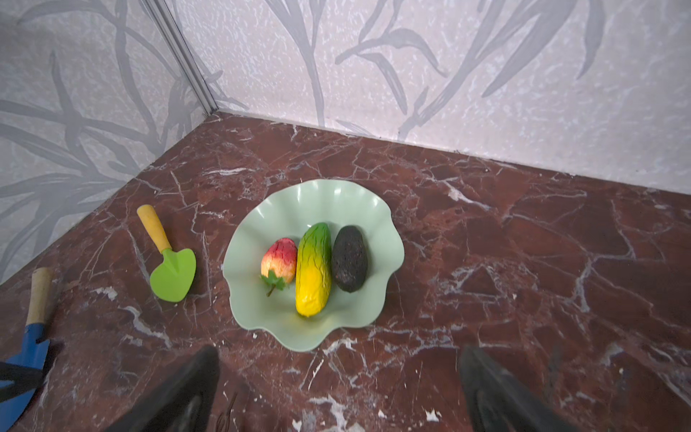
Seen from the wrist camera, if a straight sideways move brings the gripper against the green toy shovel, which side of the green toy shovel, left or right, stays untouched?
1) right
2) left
2

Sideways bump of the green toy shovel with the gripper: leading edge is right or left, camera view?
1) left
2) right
1

